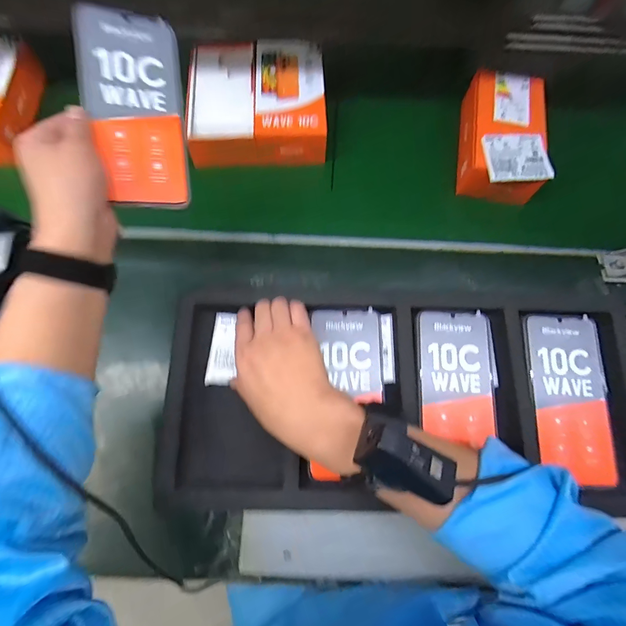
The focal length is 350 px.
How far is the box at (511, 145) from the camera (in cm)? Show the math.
Edge pixels: (507, 73), (507, 203)
True size parallel to the image plane ~ 19.2 cm
Apparent size = 203 - 73 = 130 px
Distance = focal length * true size / apparent size = 350 * 19.2 / 130 = 51.7 cm
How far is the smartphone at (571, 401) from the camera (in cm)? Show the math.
Edge pixels: (560, 314), (584, 487)
True size parallel to the image plane ~ 18.2 cm
Apparent size = sqrt((584 - 560)**2 + (487 - 314)**2) = 175 px
Distance = focal length * true size / apparent size = 350 * 18.2 / 175 = 36.4 cm
